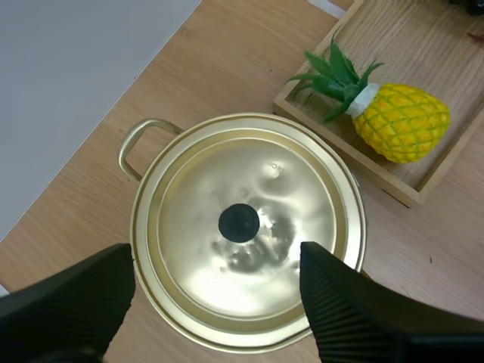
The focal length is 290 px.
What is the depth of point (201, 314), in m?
0.21
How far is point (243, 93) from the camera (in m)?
0.31
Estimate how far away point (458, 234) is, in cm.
26.0
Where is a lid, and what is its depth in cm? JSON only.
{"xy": [246, 187], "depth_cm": 21.7}
